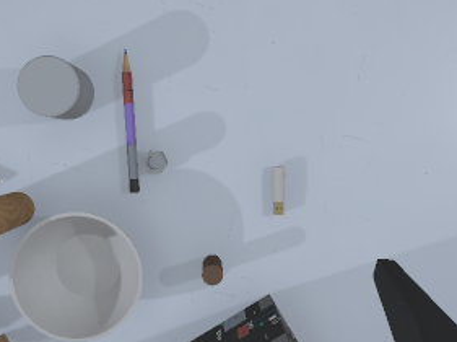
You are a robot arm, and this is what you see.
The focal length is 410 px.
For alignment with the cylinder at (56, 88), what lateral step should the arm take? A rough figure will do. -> left: 12 centimetres
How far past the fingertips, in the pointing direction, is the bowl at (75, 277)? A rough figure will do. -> approx. 18 centimetres
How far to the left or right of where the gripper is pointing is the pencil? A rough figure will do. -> left: 7 centimetres
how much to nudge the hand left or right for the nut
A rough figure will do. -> left: 5 centimetres
